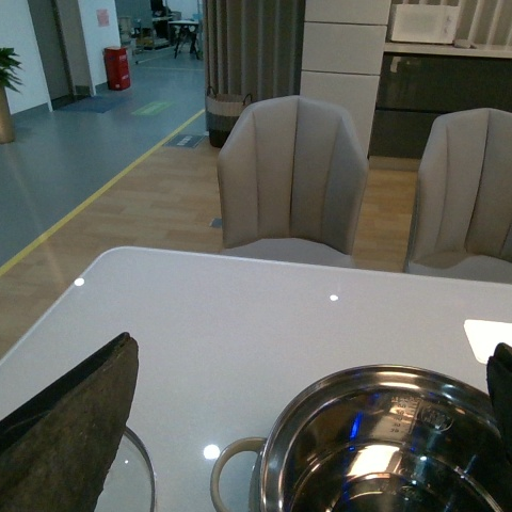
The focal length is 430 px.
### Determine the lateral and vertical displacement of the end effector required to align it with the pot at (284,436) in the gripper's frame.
0.1 cm to the right, 22.4 cm down

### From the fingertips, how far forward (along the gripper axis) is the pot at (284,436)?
14.8 cm

